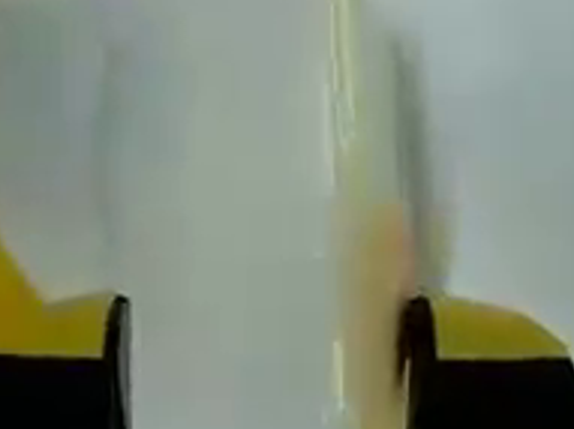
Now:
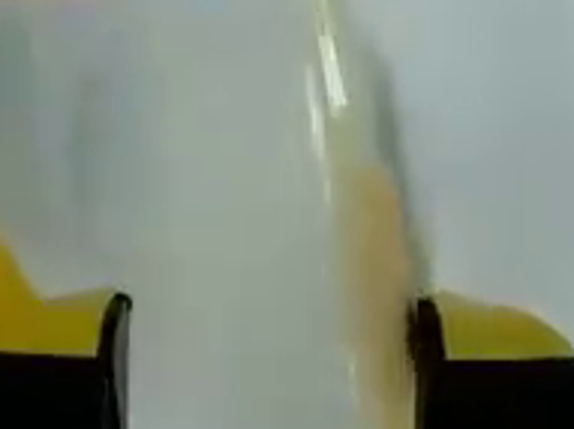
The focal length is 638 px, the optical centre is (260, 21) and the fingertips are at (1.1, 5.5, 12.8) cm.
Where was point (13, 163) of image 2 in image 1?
[29, 153]
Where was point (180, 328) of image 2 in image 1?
[183, 329]
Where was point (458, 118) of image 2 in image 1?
[489, 118]
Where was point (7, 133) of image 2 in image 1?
[25, 122]
